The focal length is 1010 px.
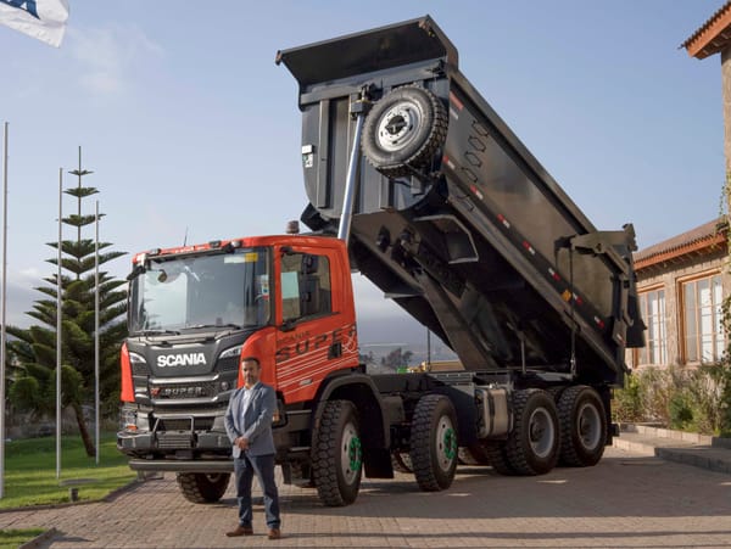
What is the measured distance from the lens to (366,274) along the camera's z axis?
43.9ft

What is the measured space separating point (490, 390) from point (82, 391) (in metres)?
19.3

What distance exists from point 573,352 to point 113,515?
22.7 ft

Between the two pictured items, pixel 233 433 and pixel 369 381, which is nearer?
pixel 233 433

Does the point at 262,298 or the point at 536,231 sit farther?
the point at 536,231

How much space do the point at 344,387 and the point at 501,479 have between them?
3447 mm

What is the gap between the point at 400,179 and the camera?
39.3ft

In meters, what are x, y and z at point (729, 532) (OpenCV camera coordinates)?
(3.11, 2.21, 8.61)

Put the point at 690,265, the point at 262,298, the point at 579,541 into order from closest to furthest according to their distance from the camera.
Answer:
the point at 579,541, the point at 262,298, the point at 690,265

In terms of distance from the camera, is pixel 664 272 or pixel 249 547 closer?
pixel 249 547

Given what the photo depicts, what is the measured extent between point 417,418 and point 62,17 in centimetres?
645

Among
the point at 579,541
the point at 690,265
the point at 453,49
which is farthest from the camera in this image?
the point at 690,265

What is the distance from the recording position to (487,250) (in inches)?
503

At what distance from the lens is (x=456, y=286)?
13.5 metres

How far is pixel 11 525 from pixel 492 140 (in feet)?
23.3

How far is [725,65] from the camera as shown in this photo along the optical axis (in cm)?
1986

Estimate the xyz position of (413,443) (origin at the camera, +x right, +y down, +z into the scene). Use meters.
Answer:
(0.56, 1.98, 11.78)

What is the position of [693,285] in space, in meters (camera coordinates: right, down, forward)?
(7.18, 0.24, 22.00)

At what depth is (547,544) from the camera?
818 centimetres

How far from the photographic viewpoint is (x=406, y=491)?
12.3 m

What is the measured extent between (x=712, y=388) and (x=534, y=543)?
33.7 feet

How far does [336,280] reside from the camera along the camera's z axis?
10.9 meters

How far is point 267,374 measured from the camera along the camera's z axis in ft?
32.3
